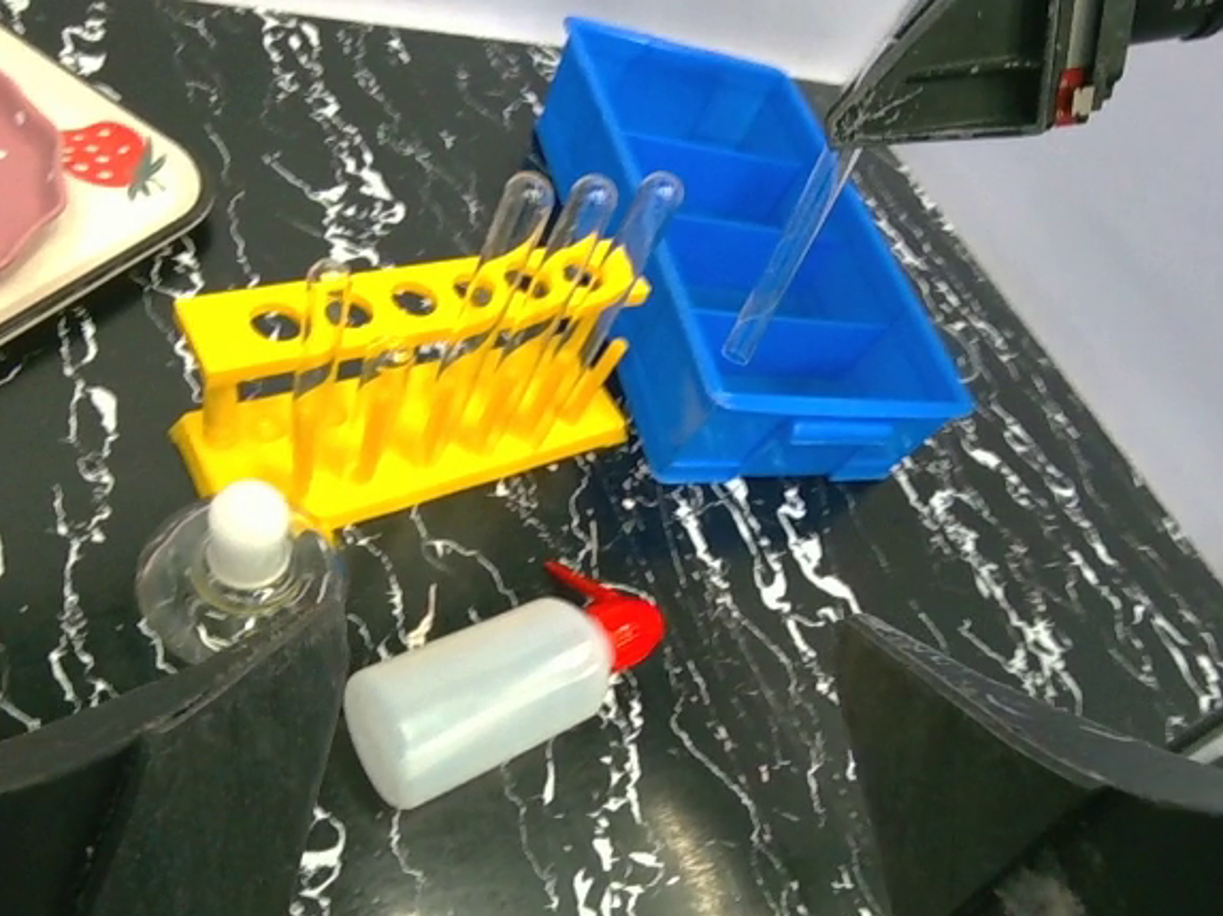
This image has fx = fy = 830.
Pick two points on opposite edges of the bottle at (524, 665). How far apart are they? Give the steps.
Actual size ~ 14.7 cm
Edge pixels: (361, 758), (642, 599)
Size in the image = sqrt((642 - 361)**2 + (758 - 599)**2) = 323 px
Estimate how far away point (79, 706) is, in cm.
32.6
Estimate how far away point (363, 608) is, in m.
0.392
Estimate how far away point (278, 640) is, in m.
0.118
